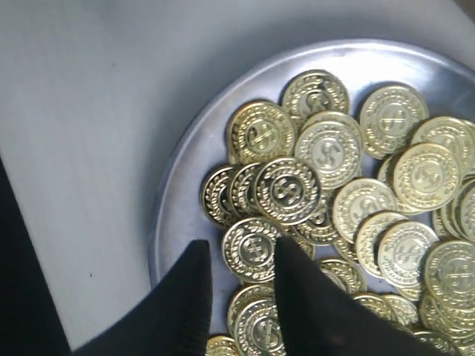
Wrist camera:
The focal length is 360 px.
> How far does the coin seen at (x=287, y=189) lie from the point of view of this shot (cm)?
18.2 centimetres.
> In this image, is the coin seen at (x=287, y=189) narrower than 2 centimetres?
Nope.
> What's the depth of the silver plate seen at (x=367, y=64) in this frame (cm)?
18.3 centimetres.
